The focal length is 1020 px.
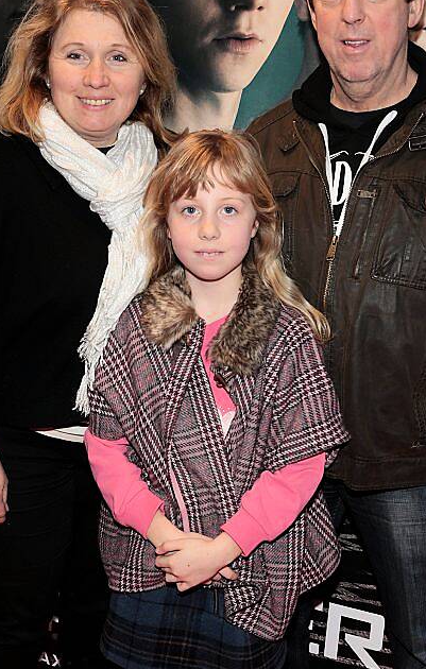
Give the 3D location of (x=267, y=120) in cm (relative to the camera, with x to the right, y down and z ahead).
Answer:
(12, -46, 224)

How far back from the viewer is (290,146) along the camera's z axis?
2122 millimetres

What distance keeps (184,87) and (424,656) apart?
60.7 inches

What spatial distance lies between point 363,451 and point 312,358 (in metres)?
0.27

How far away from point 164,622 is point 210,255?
69 cm

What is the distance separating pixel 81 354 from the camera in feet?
6.65

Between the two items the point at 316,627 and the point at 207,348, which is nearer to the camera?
the point at 207,348

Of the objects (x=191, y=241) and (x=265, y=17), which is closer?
(x=191, y=241)

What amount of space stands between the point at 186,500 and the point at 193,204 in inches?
21.2

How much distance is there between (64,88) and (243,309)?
0.56m

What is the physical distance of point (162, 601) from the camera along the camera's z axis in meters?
1.90

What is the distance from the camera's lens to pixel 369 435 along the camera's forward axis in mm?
2017

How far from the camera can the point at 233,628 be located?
188cm

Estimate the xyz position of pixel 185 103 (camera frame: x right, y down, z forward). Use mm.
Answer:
(-71, -599, 2715)

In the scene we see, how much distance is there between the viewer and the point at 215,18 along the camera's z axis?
8.69 ft

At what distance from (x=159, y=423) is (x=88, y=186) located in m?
0.49

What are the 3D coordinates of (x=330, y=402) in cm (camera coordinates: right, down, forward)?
(22, 13, 186)

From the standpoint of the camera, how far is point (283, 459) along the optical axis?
1841mm

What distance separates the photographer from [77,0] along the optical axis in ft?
6.71

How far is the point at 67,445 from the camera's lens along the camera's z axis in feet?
6.82

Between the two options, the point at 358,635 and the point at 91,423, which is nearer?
the point at 91,423
